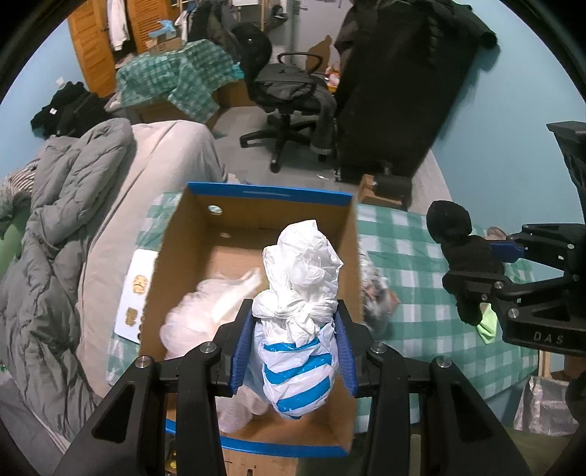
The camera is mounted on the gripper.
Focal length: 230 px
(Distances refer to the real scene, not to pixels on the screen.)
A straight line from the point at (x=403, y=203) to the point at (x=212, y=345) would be one hundred forty centimetres long.
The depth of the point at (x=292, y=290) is nine centimetres.
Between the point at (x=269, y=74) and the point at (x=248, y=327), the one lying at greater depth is the point at (x=269, y=74).
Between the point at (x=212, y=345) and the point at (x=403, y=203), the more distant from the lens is the point at (x=403, y=203).
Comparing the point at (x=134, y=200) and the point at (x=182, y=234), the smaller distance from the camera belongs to the point at (x=182, y=234).
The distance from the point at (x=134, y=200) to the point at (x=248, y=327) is eighty-six centimetres.
